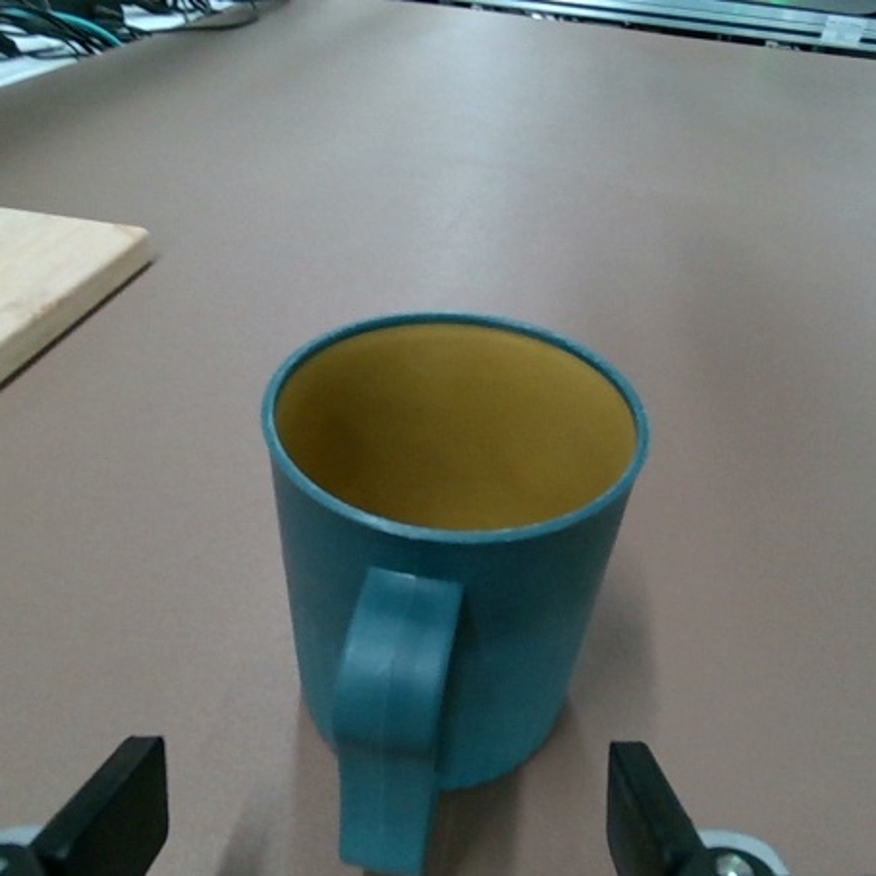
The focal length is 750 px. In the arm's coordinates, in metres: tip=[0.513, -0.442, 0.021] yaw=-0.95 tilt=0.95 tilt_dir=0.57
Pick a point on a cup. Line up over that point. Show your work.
Cup: pixel (456, 454)
Where the gripper would land: (391, 754)
Offset right in the image ≈ 0.014 m
Offset up in the image ≈ 0.073 m
Image right, in the arm's axes = (cos(yaw), sin(yaw)) = (cos(-0.95), sin(-0.95)) = (0.582, -0.813)
Image up, in the arm's axes = (-sin(yaw), cos(yaw)) = (0.813, 0.582)
Move = offset right × image right + offset up × image up = 0.014 × (0.582, -0.813) + 0.073 × (0.813, 0.582) = (0.067, 0.031) m
Goal = tip + move = (0.513, -0.442) + (0.067, 0.031) = (0.580, -0.411) m
Distance to move = √(0.067² + 0.031²) = 0.074 m
Already lined up (within 0.02 m)? 0.074 ≥ 0.02, so no
